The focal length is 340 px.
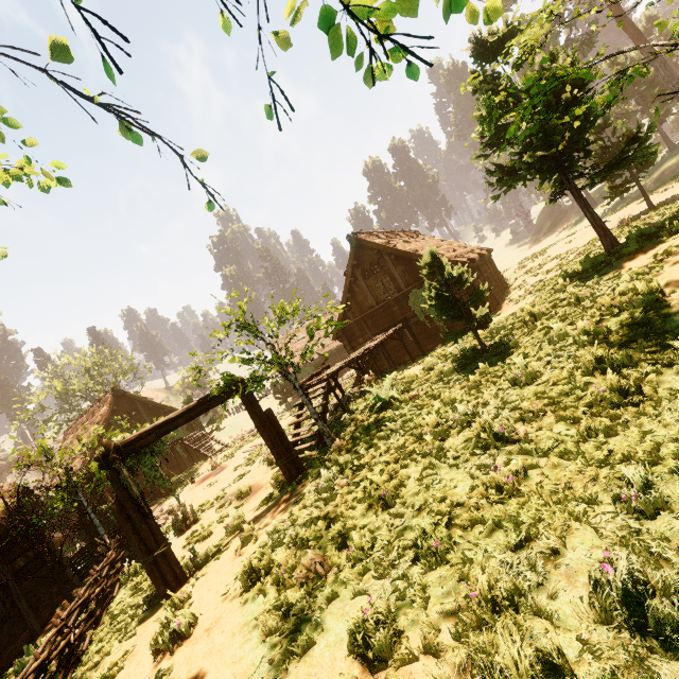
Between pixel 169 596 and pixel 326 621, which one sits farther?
pixel 169 596

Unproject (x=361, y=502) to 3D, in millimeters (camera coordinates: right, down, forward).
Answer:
(400, 2992, 6238)

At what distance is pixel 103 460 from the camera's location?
8008 millimetres

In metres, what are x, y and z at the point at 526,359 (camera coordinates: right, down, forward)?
(4.53, 0.47, 8.21)

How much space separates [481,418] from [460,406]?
47 cm

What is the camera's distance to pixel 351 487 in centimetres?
694

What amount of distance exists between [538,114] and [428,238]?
16464 millimetres

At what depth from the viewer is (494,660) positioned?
267 centimetres

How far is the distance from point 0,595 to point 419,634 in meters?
13.0

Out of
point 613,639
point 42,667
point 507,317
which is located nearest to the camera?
point 613,639

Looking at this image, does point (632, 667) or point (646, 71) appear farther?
point (646, 71)

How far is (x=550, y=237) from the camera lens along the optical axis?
1981 inches

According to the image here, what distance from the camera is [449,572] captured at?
13.2 feet

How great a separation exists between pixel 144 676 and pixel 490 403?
298 inches

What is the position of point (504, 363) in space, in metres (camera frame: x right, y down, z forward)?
(4.27, 0.62, 8.80)

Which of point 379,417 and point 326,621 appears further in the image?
point 379,417

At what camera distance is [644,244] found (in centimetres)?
952

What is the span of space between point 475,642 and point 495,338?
9.07m

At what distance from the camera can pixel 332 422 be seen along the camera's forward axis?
12727mm

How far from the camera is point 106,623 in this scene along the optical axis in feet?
26.7

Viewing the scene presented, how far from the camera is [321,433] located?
10.5 meters

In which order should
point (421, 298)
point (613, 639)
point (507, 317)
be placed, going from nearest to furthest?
point (613, 639)
point (507, 317)
point (421, 298)

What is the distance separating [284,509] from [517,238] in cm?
8737
